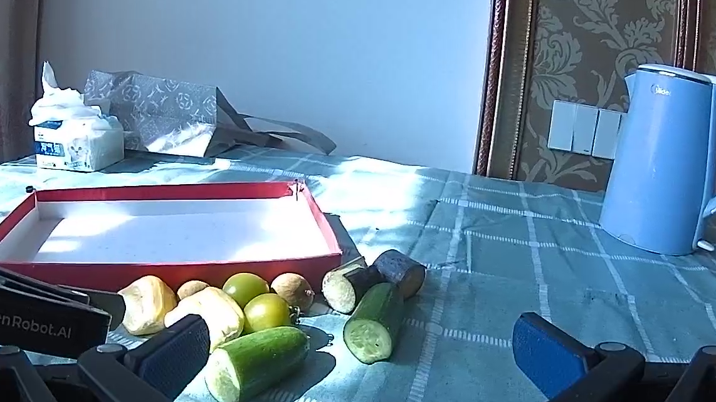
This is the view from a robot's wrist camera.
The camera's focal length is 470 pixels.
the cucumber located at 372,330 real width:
3.1 centimetres
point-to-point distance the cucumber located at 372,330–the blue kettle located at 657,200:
42.8 centimetres
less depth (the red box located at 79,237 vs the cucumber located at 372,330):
the cucumber
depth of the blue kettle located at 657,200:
50.2 centimetres
